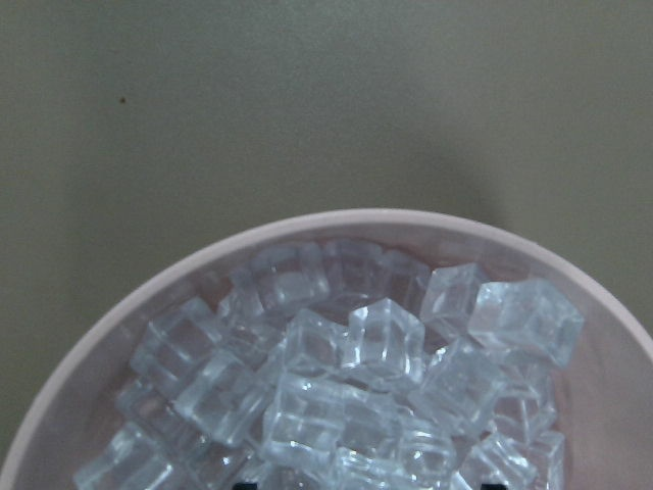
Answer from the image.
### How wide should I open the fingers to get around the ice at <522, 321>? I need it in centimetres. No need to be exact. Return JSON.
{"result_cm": 3}

